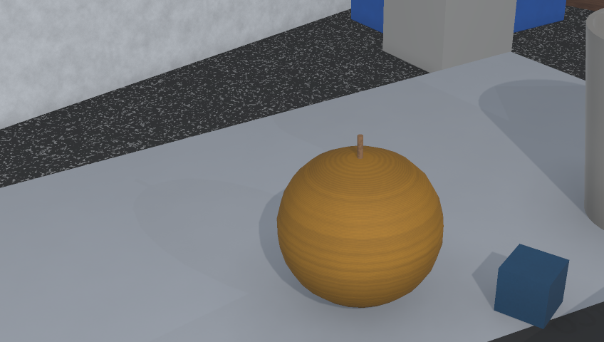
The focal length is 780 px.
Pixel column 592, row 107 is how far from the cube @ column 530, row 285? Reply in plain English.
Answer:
Roughly 10.2 cm in a straight line.
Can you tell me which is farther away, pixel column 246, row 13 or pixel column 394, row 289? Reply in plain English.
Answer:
Pixel column 246, row 13, it's more distant.
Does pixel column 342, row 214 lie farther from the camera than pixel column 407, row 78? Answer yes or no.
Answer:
no
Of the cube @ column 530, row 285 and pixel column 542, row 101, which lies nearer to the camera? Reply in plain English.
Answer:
Looks like the cube @ column 530, row 285.
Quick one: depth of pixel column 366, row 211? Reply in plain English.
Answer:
The camera is 30.8 cm from pixel column 366, row 211.
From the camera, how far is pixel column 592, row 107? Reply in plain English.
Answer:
Pixel column 592, row 107 sits about 37.2 cm away.
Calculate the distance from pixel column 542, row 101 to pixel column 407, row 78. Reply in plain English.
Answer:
They're about 249.4 cm apart.
